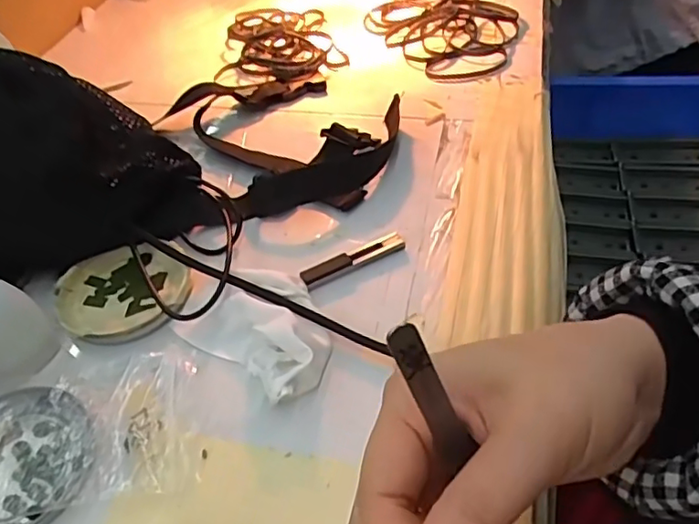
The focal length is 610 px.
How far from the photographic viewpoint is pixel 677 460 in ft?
0.77

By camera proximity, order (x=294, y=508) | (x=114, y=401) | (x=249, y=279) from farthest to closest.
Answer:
1. (x=249, y=279)
2. (x=114, y=401)
3. (x=294, y=508)

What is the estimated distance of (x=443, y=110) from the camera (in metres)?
0.49

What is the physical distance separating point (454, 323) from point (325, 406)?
84 mm

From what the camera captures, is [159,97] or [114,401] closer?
[114,401]

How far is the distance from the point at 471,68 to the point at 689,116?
0.30m

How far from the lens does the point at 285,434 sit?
0.30 m

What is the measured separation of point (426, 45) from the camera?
1.844 feet

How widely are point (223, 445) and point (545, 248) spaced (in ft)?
0.73

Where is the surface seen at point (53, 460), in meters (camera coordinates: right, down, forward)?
(-0.146, 0.098, 0.299)

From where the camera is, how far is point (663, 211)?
61.6cm

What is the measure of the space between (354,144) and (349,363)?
0.18 metres

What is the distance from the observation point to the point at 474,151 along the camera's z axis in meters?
0.44

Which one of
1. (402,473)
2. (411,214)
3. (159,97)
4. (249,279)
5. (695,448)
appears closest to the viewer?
(402,473)

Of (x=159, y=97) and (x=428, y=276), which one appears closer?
(x=428, y=276)

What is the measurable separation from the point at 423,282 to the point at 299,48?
0.985 feet

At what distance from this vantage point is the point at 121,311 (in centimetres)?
36.5

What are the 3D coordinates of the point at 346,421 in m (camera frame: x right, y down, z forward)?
(-0.001, 0.080, 0.304)

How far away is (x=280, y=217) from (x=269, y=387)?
0.14 metres

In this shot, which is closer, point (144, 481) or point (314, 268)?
point (144, 481)

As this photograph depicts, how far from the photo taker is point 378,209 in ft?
1.34

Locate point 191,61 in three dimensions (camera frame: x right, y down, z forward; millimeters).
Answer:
(-155, -197, 596)

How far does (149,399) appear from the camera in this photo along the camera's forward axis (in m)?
0.31
